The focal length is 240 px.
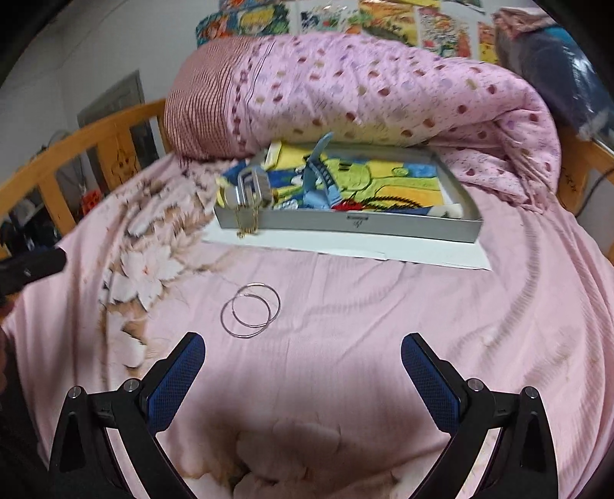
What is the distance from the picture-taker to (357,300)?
20.2cm

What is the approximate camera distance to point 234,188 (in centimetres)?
29.0

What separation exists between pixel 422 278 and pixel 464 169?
30.9cm

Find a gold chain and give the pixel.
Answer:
[254, 225]

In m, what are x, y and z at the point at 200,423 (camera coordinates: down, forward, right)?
(0.111, 0.130, -0.073)

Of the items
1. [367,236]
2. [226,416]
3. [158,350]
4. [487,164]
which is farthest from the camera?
[487,164]

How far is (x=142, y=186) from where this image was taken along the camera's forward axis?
40.5 cm

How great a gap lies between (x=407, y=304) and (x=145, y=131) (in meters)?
1.719

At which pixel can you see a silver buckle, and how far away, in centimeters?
[251,188], 28.7 centimeters

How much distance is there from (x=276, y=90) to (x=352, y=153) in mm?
195

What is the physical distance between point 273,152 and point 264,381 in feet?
1.336

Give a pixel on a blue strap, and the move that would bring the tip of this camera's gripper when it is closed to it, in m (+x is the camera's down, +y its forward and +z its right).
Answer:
(319, 169), offset (-0.157, 0.143, 0.019)

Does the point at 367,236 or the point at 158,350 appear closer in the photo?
the point at 158,350

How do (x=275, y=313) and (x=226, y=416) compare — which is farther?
(x=275, y=313)

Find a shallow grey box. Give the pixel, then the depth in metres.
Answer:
(345, 227), 0.266 metres

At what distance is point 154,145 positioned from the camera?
1169 mm

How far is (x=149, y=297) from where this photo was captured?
22.0 cm

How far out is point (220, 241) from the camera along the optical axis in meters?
0.285

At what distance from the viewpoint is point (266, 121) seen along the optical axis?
0.367 meters

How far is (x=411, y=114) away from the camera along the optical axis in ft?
0.963

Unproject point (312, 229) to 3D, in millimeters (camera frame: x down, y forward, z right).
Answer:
(-46, 279, 12)
